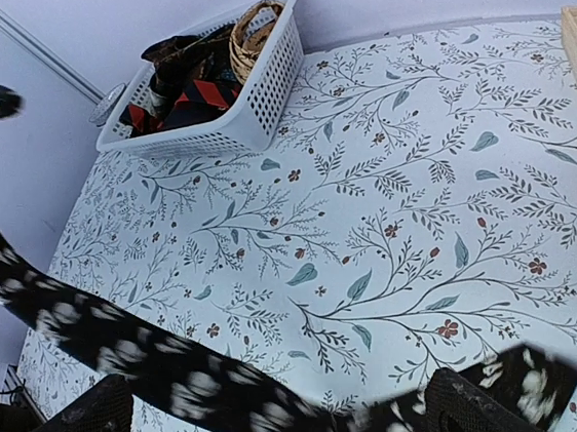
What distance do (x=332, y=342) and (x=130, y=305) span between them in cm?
31.1

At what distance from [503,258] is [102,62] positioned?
848 mm

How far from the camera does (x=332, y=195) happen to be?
0.370 meters

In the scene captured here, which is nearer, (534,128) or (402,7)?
(534,128)

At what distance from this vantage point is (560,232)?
23.2cm

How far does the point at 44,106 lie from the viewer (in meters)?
0.698

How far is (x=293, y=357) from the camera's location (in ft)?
1.011

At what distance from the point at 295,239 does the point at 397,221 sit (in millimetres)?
110

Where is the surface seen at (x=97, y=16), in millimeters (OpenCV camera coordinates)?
(-382, -403, 553)

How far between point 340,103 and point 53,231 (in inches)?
29.52

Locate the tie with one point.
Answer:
[151,365]

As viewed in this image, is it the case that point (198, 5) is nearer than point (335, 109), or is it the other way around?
point (335, 109)

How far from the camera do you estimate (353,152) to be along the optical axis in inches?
15.00

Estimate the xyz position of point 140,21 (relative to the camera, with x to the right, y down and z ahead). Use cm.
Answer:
(-27.8, -37.1, 55.2)

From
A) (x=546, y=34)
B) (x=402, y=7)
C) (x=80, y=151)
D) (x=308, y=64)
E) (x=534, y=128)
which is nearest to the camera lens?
(x=534, y=128)

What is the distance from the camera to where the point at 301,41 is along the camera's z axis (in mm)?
528

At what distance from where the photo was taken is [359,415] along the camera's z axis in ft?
0.831

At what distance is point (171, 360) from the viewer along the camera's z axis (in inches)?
8.00
